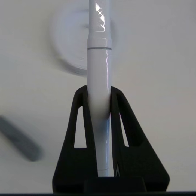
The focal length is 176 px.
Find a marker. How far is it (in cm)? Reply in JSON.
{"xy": [99, 68], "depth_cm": 11.2}
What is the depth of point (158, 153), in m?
0.282
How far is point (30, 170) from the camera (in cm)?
25.7
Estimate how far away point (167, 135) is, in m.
0.287
